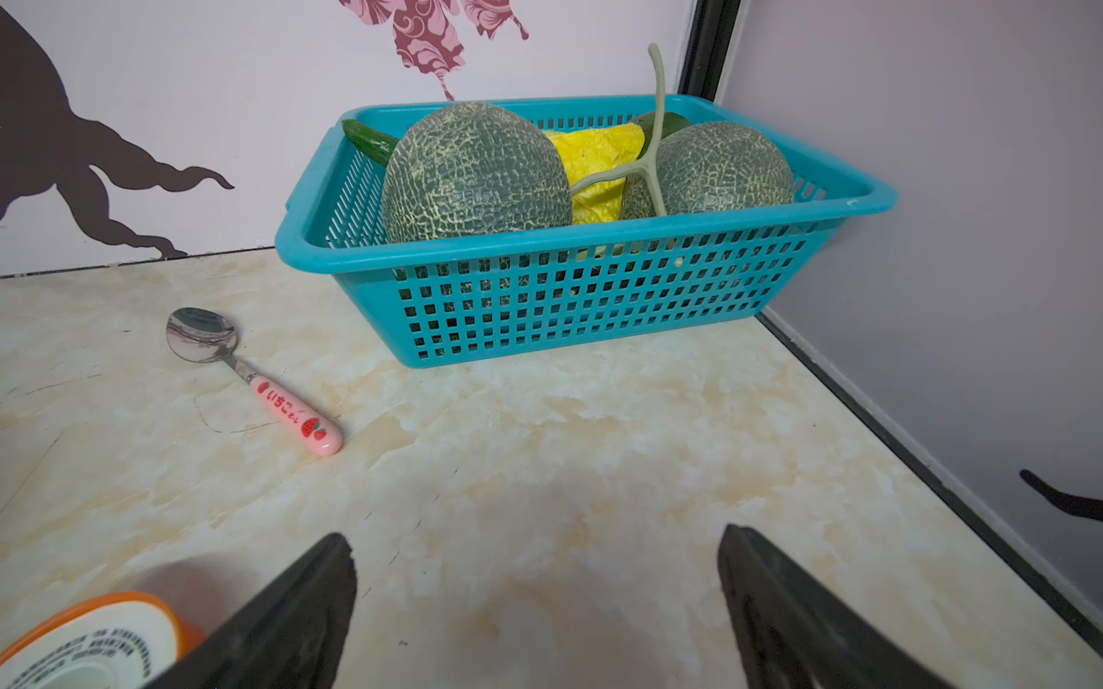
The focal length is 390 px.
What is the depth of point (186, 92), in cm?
33.4
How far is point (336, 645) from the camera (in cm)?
8.9
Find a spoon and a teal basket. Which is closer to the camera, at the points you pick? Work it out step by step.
Spoon: at (201, 336), depth ≈ 27.2 cm
Teal basket: at (511, 293), depth ≈ 22.0 cm
Compare the depths: 22.0 < 27.2
Closer: teal basket
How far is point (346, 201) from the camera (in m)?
0.257
